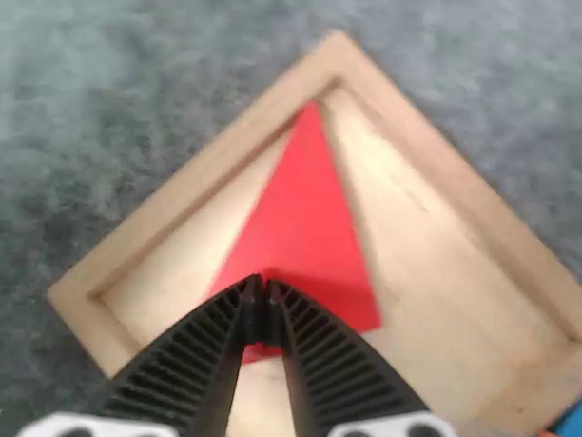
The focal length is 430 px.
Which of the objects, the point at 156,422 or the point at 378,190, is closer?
the point at 156,422

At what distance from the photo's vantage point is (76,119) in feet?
0.466

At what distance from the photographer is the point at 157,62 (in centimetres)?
14.0

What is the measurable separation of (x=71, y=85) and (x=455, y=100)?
12.3 cm

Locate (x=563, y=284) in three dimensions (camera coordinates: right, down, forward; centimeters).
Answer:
(7.7, 1.8, 12.0)

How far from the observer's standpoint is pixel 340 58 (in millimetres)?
128

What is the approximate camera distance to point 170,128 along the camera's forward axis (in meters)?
0.139

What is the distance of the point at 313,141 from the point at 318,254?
0.114ft

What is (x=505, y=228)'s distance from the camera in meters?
0.125

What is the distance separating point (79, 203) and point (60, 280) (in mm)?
25

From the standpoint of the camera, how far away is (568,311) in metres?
0.119

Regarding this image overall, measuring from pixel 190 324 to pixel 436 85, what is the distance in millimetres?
100

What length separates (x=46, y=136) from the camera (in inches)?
5.62

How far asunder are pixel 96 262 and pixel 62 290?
14 millimetres

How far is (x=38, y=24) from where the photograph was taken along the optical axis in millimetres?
144

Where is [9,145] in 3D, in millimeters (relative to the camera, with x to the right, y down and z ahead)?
(-93, -24, 144)

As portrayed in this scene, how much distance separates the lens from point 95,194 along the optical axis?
14.0cm

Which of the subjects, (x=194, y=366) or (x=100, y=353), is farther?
(x=100, y=353)

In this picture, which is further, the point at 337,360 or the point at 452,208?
the point at 452,208

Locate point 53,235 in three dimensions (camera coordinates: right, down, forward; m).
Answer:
(-0.078, 0.006, 0.142)

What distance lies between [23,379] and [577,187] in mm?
185
